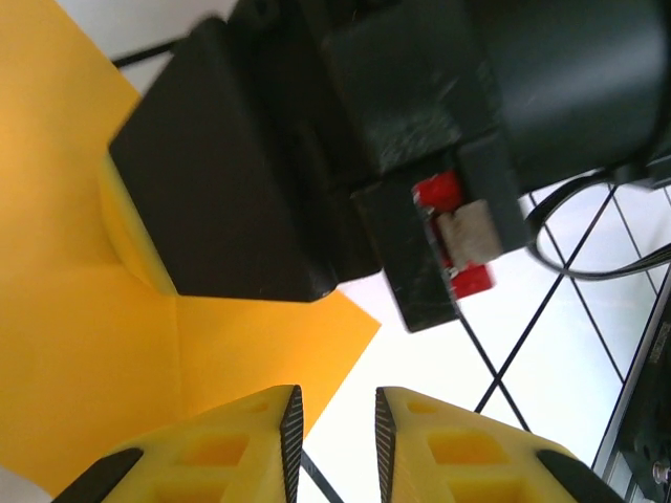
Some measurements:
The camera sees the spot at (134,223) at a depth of four inches.
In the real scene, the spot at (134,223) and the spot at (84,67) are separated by three inches, point to point.
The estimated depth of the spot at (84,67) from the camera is five inches.
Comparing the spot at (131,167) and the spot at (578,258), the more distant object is the spot at (578,258).
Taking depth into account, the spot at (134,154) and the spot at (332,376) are four inches apart.
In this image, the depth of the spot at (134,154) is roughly three inches.
